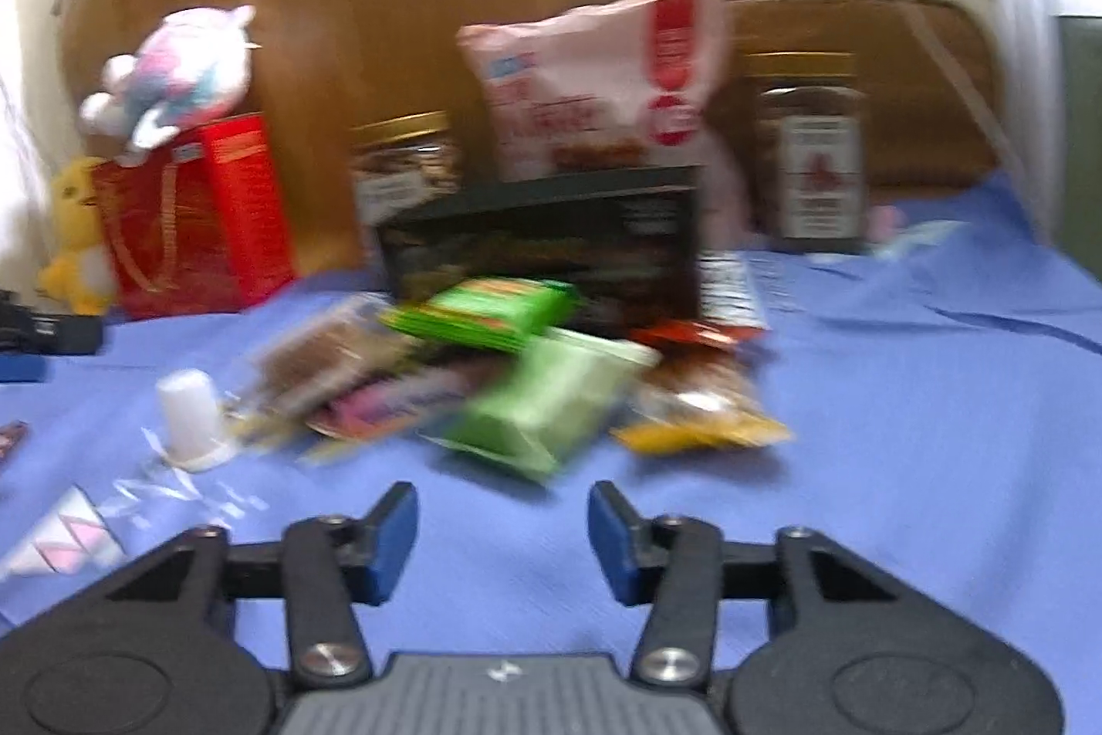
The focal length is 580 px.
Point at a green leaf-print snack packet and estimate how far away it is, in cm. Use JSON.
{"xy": [496, 313], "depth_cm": 27.5}
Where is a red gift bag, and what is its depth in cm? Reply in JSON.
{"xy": [196, 233], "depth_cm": 50.6}
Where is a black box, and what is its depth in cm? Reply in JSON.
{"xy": [616, 233], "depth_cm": 29.3}
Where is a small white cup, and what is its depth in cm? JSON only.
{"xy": [200, 442], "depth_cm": 28.3}
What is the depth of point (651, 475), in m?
0.218
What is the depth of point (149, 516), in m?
0.242
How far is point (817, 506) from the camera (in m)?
0.180
